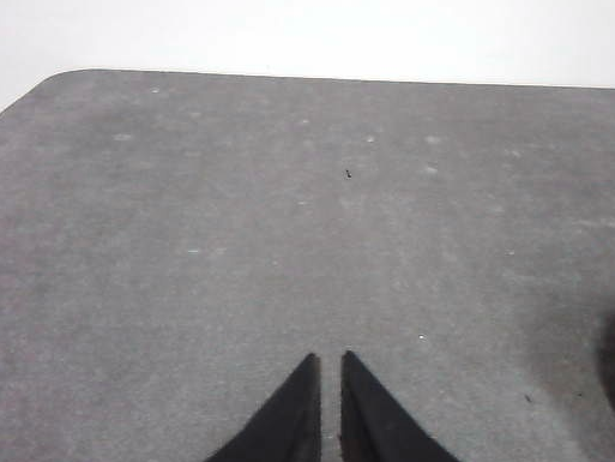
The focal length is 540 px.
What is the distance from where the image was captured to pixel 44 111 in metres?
0.589

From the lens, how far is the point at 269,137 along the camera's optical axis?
0.550 m

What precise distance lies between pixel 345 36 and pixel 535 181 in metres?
0.332

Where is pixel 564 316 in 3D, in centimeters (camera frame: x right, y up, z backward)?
(15.6, -5.2, -32.5)

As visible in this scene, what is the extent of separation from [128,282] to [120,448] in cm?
12.3

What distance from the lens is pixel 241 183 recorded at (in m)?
0.463

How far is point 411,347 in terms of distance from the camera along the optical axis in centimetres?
30.0

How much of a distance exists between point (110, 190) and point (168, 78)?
299mm

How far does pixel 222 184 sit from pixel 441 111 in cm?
30.4

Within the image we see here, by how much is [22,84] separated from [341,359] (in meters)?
0.630

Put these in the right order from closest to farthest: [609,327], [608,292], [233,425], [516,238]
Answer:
[233,425], [609,327], [608,292], [516,238]

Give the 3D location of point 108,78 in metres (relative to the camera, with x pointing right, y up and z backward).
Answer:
(-0.244, 0.188, -0.688)

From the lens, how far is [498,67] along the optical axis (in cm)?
71.7

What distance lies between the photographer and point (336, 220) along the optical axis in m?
0.416

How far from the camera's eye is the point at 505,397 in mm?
271

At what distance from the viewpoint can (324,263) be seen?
0.367 m

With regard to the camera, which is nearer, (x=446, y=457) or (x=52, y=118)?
(x=446, y=457)

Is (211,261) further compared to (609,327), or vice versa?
(211,261)

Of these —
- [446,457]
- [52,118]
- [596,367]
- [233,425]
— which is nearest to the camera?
[446,457]

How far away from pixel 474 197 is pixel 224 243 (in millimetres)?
213

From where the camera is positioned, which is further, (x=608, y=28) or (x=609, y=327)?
(x=608, y=28)

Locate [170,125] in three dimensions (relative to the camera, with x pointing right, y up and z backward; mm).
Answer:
(-139, 108, -567)

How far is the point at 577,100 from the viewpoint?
68.4cm
